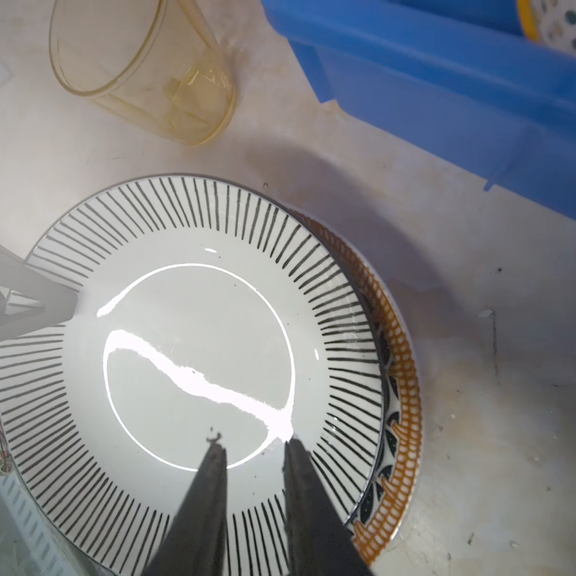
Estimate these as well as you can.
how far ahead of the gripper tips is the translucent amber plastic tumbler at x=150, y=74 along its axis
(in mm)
128 millimeters

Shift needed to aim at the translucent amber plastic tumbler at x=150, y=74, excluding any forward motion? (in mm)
50 millimeters to the left; 98 millimeters up

